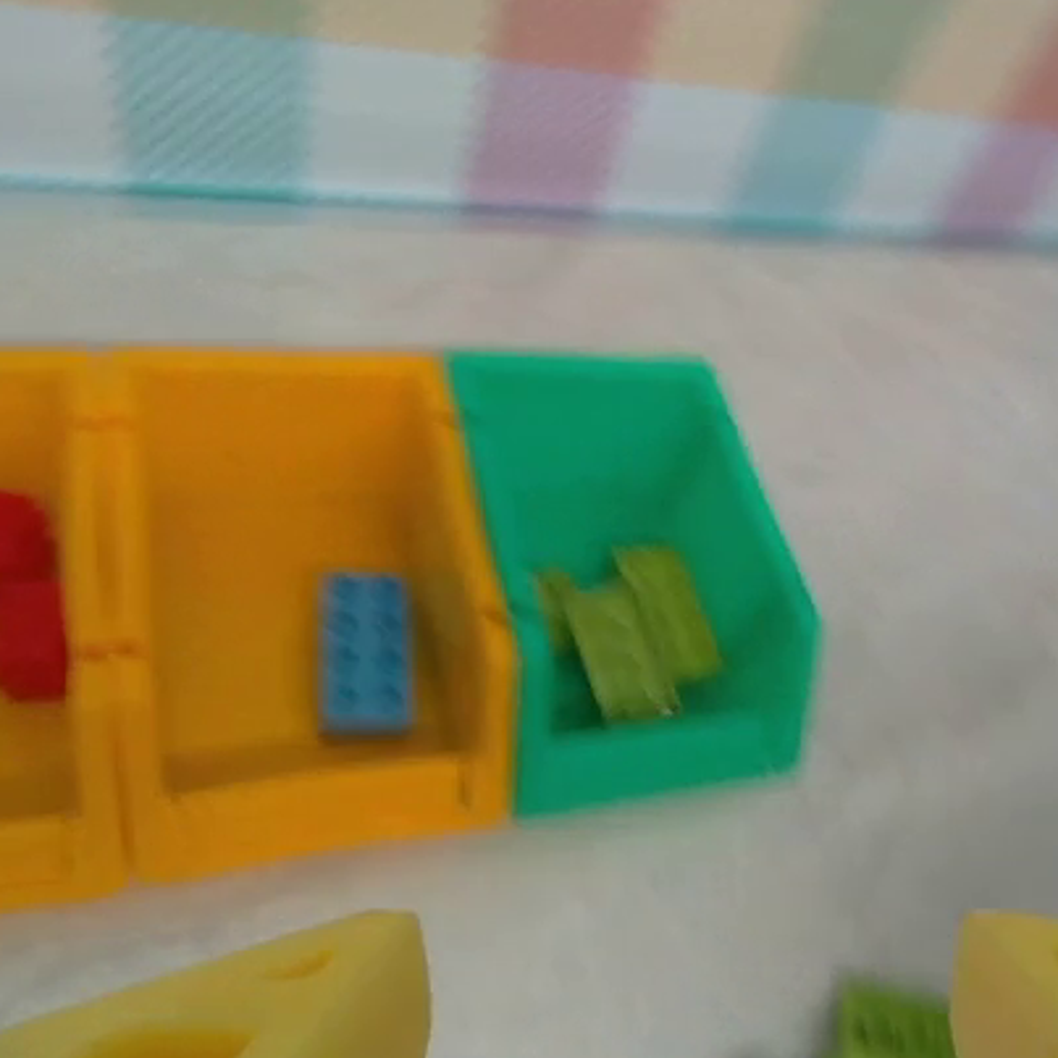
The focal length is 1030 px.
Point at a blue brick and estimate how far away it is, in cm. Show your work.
Position in the image: (366, 683)
Opposite edges: (321, 655), (410, 655)
Size in pixels = 410 − 321 = 89 px
True size ≈ 3.3 cm
Distance from the camera = focal length × true size / size in pixels = 1030 × 3.3 / 89 = 38.2 cm
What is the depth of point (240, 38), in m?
0.484
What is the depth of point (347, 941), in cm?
8.2
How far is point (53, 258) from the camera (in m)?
0.474
